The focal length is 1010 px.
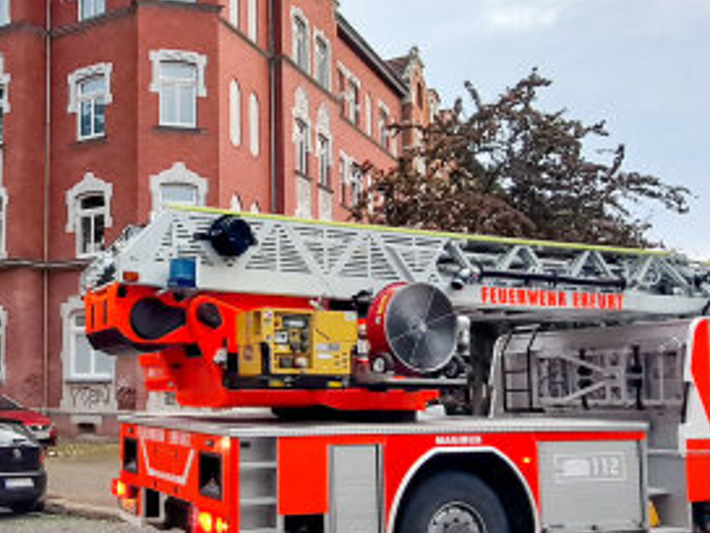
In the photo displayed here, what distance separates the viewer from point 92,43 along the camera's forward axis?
2593 cm

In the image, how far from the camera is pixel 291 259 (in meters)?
8.36

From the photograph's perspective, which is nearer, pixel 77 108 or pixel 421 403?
pixel 421 403

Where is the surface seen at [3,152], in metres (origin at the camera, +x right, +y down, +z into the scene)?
(-9.48, -3.08, 26.27)

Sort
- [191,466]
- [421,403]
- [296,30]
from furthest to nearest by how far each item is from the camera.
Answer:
[296,30]
[421,403]
[191,466]

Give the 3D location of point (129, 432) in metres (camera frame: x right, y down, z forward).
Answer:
(-2.02, 1.48, 8.88)

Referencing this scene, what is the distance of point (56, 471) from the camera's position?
57.8 feet

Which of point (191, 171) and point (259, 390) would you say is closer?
point (259, 390)

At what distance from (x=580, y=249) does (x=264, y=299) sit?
3.43 m

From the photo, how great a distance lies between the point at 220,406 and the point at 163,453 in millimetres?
641

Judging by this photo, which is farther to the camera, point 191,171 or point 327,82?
point 327,82

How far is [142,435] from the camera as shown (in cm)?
861

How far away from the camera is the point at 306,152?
3069 cm

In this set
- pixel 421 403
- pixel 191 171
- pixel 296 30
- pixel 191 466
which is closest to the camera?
pixel 191 466

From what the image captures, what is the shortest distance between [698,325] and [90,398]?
17854 mm

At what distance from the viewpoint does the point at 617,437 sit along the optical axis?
8942mm

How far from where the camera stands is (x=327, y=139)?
32.7 m

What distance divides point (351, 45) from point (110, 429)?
1905 cm

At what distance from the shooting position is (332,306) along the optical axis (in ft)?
28.4

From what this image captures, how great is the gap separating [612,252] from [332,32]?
24840 millimetres

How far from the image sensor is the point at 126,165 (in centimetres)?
2512

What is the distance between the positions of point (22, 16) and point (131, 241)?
68.5ft

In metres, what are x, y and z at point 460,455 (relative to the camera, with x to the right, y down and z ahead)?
(0.79, 1.47, 8.13)
